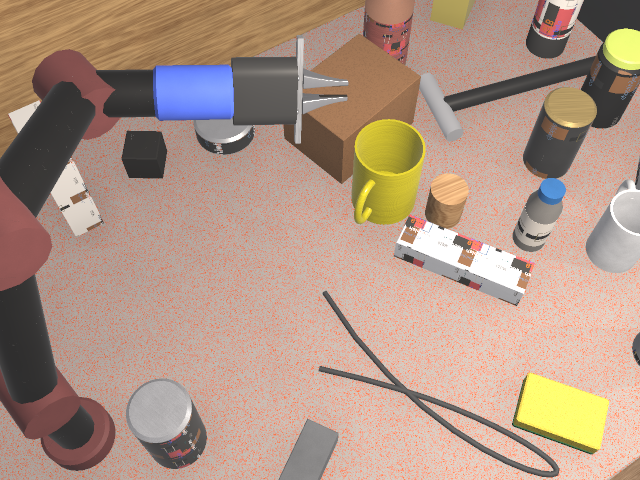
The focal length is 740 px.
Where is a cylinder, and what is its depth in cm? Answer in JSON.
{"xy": [446, 200], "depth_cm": 93.4}
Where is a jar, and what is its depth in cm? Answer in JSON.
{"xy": [614, 76], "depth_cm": 97.1}
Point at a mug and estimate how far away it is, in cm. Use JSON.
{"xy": [614, 239], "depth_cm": 89.6}
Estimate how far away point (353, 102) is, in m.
0.96
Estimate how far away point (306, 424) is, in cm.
81.8
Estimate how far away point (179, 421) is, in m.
0.73
